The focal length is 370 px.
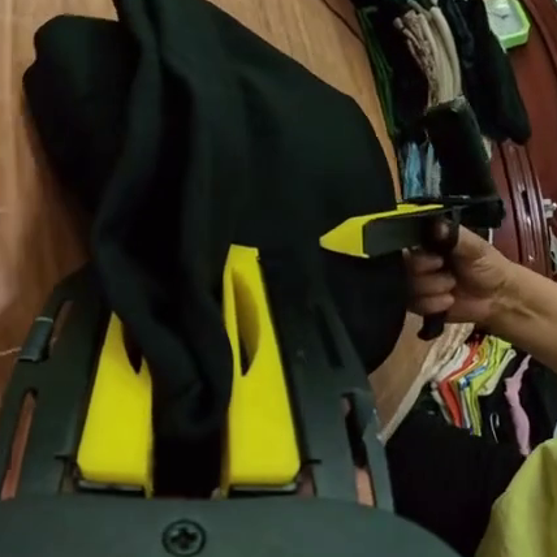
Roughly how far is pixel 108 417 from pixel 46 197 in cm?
13.4

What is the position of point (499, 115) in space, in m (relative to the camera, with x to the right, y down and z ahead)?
(0.453, -0.302, 0.635)

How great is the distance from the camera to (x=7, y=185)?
13.3cm

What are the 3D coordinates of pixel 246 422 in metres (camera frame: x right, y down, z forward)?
(-0.006, 0.030, 0.073)

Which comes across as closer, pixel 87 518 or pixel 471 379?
pixel 87 518

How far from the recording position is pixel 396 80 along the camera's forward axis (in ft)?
2.389

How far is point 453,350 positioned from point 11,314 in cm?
104.2

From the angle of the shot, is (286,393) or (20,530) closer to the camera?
(20,530)

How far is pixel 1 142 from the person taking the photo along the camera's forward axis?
5.14 inches

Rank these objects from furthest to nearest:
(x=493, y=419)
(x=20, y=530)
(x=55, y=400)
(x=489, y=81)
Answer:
(x=493, y=419) → (x=489, y=81) → (x=55, y=400) → (x=20, y=530)

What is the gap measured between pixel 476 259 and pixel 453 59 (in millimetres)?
591

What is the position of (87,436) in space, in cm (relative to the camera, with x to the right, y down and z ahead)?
(-3.5, 3.2, 6.2)

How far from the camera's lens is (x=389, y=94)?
73.3 centimetres

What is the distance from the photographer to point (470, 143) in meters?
0.289

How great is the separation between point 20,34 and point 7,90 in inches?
1.53

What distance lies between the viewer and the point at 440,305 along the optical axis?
30.3cm

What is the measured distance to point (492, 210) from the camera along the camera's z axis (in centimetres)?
29.1

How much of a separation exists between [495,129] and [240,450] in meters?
0.843

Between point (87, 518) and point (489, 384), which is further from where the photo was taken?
point (489, 384)

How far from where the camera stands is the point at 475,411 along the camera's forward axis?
0.885 m

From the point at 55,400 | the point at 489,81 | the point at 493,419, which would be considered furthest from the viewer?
the point at 493,419

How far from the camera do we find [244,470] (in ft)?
0.213
